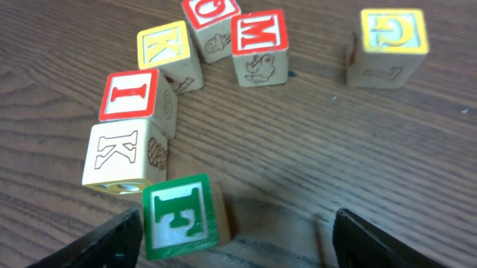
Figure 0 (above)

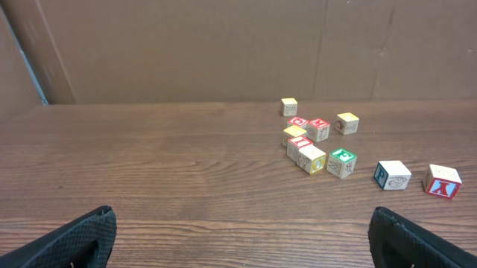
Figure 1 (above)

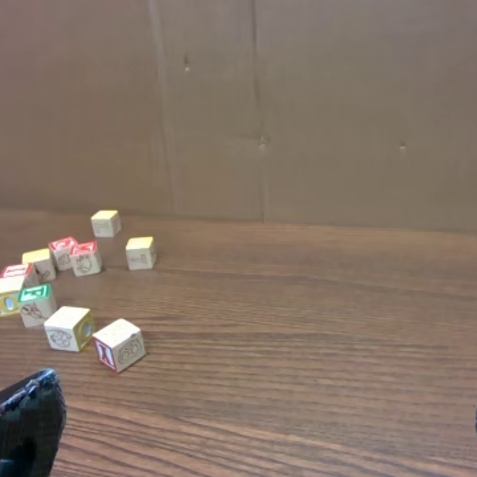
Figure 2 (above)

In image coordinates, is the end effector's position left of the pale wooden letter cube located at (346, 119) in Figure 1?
Yes.
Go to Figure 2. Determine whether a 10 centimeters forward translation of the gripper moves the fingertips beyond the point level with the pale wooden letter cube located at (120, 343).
No.
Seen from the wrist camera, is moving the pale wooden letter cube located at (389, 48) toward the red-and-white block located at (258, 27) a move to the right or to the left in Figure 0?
left
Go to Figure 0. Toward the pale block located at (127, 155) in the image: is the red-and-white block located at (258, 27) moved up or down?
down
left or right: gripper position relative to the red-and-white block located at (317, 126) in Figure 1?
left
